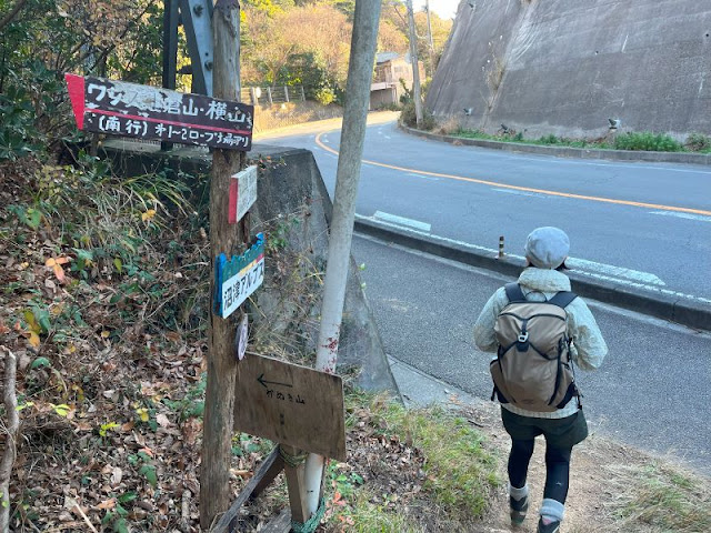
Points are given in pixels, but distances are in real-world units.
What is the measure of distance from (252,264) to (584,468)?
104 inches

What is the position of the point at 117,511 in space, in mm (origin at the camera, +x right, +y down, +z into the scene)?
(-958, 985, 2369)

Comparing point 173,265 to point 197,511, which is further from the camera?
point 173,265

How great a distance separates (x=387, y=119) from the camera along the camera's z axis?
39438mm

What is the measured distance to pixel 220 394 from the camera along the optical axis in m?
2.21

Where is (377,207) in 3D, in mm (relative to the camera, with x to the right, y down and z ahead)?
(387, -1061, 10523)

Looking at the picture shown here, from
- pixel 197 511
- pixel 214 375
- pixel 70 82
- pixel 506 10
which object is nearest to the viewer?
pixel 70 82

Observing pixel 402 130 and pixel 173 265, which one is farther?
pixel 402 130

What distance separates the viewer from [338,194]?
2553mm

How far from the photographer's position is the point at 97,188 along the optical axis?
4070 millimetres

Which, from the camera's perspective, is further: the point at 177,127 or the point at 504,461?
the point at 504,461

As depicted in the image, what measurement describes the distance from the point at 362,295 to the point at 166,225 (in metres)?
1.50

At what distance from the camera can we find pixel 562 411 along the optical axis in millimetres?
2877

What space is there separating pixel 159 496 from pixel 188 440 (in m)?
0.37

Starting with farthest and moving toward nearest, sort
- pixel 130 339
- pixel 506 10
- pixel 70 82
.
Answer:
1. pixel 506 10
2. pixel 130 339
3. pixel 70 82

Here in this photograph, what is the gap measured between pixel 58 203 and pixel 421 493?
2899 mm

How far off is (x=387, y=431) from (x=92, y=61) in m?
4.31

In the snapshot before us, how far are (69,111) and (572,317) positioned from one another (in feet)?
13.1

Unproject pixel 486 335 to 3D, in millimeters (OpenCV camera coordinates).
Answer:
(671, 357, 3031)

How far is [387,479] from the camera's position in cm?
321

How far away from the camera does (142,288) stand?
3.66 metres

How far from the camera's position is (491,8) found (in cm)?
2778

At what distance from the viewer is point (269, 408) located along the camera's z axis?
2436 millimetres
